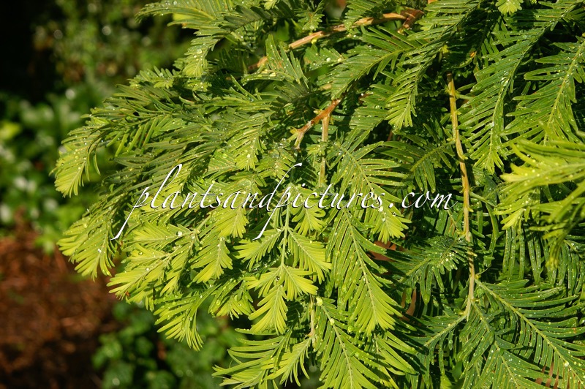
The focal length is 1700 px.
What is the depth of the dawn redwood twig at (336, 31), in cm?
112.0
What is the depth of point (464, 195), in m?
1.004
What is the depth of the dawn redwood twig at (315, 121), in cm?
110.0
